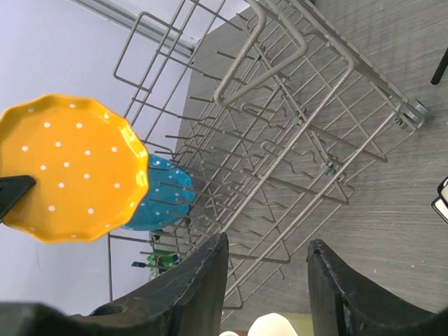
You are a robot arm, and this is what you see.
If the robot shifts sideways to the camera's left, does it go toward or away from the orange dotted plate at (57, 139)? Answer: toward
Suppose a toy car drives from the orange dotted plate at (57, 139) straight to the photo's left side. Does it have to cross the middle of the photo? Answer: no
